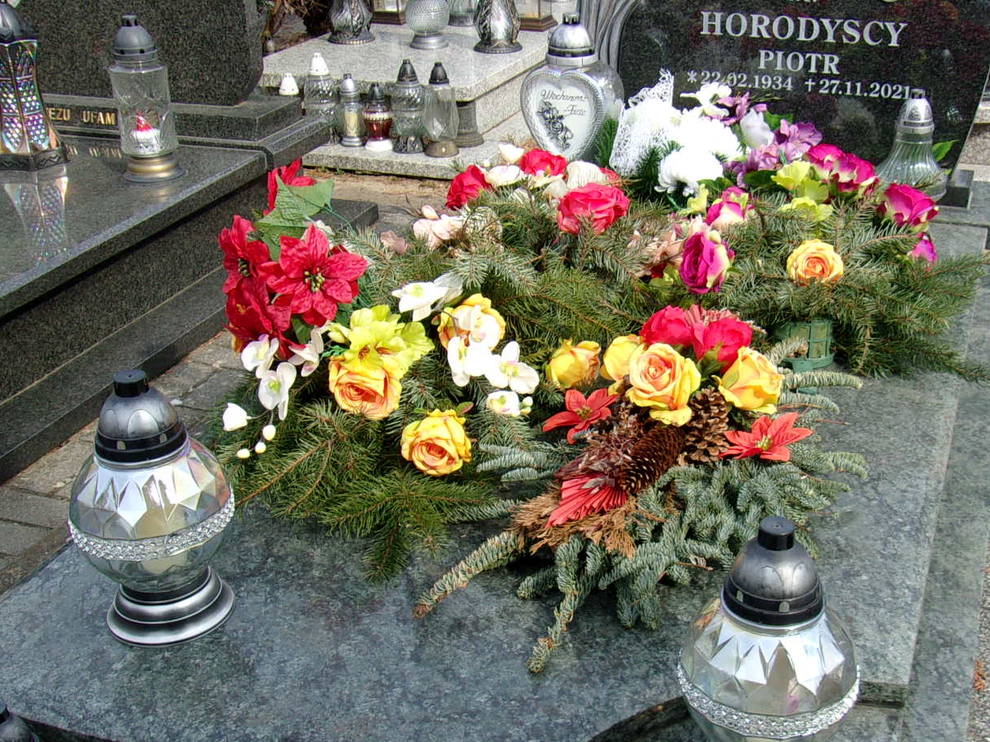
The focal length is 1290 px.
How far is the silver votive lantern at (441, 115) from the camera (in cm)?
420.9
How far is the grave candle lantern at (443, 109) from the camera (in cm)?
420.9
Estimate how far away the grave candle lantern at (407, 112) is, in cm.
429.7
